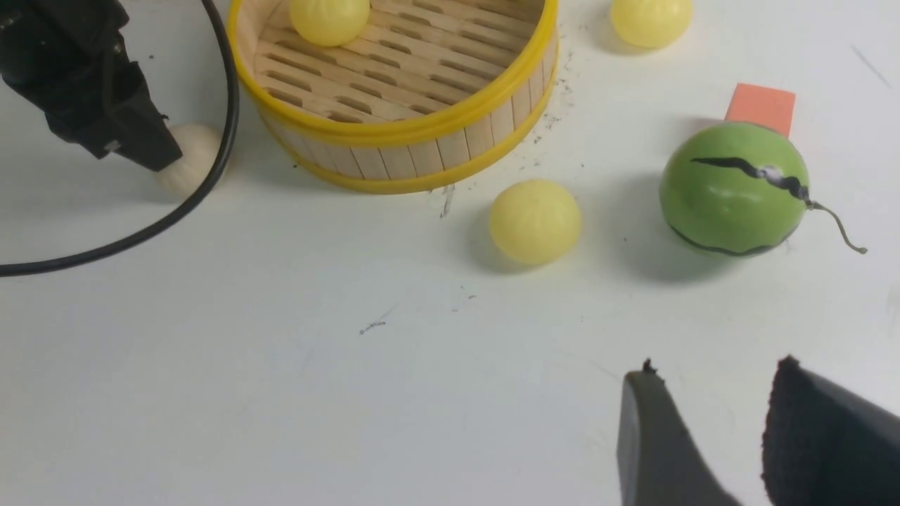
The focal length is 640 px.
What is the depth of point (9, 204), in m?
0.466
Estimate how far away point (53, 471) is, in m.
0.372
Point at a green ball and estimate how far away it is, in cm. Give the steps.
Position in the image: (735, 178)
Opposite edges: (722, 253), (750, 123)
Apparent size = sqrt((750 - 722)^2 + (253 - 123)^2) = 133 px
Actual size: about 6.8 cm
Depth = focal length * actual size / apparent size = 640 * 6.8 / 133 = 32.7 cm
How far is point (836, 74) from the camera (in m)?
0.428
